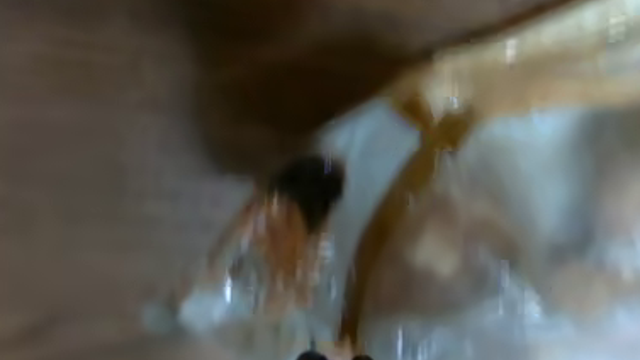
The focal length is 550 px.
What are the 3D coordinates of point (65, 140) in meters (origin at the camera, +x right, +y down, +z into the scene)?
(-0.055, -0.009, 0.121)

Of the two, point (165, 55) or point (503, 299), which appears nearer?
point (165, 55)

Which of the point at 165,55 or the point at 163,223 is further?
the point at 163,223

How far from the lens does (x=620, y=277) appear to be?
13.2 centimetres

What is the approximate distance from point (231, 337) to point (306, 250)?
0.043m

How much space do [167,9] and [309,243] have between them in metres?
0.057

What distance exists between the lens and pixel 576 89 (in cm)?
11.2

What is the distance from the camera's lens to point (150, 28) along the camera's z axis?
0.350 ft

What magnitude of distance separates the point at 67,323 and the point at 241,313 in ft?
0.182

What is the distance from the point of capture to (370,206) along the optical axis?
0.122 metres

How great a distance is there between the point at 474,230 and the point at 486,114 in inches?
1.10

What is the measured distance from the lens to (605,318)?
0.462 feet

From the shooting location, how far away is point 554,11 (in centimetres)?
10.4

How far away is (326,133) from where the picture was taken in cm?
11.9

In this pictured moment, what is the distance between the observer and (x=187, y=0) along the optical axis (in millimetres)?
104

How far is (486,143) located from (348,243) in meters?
0.038

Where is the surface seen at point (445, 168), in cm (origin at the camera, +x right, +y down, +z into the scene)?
(2.7, -0.2, 12.0)

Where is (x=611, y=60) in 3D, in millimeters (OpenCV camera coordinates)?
(58, -24, 108)

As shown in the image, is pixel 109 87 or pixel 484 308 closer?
pixel 109 87

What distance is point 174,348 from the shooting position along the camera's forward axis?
0.160 metres

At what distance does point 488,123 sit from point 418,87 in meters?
0.017
